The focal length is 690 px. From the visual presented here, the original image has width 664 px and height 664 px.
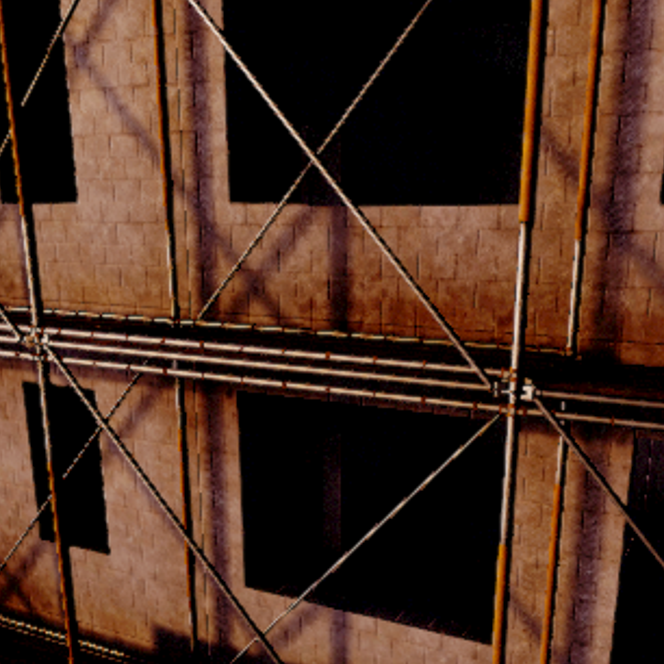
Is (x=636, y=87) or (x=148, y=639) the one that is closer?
(x=636, y=87)

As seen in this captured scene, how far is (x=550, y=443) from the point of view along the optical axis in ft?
18.7

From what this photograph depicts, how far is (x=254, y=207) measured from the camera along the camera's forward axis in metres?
7.12

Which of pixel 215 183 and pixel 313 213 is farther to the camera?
pixel 215 183

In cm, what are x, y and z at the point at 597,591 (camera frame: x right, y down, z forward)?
(231, 225, 552)

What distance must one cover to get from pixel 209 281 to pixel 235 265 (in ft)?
1.76

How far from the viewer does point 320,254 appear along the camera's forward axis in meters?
6.78

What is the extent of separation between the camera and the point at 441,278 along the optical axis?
6.15m

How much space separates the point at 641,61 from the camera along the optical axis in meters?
5.22

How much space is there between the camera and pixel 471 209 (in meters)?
5.98

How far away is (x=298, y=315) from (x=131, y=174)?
92.4 inches

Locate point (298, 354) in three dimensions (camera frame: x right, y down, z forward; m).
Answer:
(-0.20, 0.17, 4.86)

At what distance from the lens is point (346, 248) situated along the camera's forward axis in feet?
21.8

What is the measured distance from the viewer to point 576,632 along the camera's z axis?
18.5 ft

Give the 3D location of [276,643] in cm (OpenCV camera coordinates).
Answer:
(-62, 343, 743)

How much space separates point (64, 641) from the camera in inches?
349

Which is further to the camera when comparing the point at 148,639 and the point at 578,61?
the point at 148,639

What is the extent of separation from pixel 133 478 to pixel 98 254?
8.09 ft

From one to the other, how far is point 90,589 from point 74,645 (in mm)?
2603

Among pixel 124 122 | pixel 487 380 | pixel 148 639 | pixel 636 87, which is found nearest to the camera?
pixel 487 380

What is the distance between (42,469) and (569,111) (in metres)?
7.43

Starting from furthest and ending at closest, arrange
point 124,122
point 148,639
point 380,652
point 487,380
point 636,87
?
point 148,639 > point 124,122 > point 380,652 > point 636,87 > point 487,380

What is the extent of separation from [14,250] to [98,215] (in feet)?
4.50
